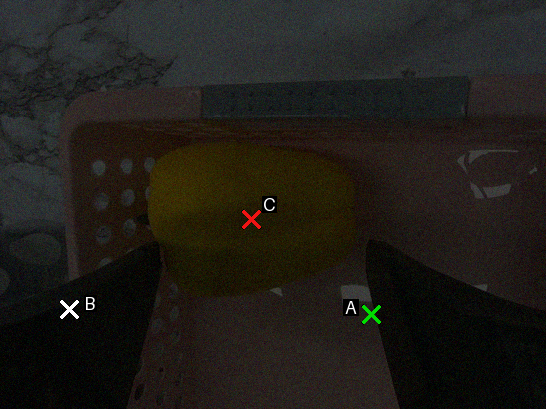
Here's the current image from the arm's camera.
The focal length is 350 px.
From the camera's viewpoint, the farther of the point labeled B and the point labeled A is the point labeled A.
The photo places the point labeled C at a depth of 140 millimetres.
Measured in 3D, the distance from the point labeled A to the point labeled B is 153 millimetres.
